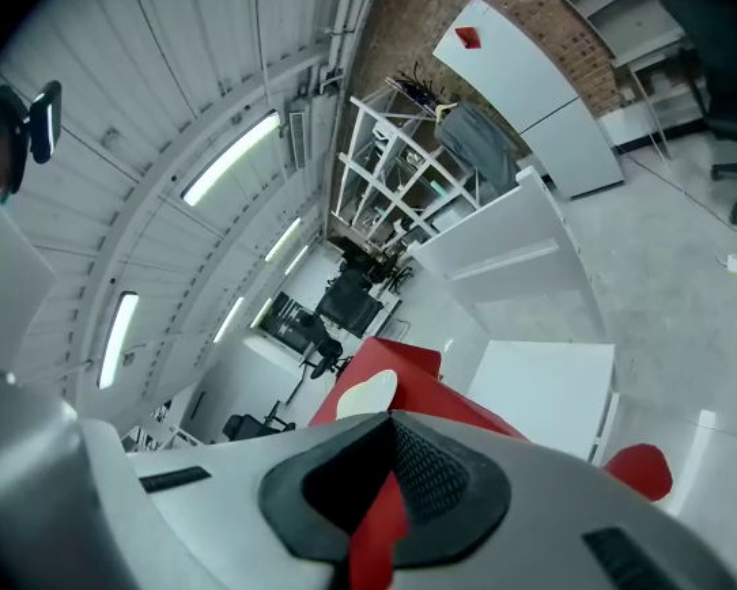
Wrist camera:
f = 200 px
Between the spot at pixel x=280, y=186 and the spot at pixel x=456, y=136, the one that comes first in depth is the spot at pixel x=456, y=136.
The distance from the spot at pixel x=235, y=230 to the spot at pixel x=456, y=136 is 3.24 m.
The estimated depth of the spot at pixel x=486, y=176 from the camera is 1.57 m.
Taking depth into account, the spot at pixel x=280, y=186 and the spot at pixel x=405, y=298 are 2.72 m apart.
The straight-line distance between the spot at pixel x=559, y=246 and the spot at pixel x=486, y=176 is 1.84 m.
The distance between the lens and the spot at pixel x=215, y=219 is 2.55 m.
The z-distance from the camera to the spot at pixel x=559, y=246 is 0.24 m.
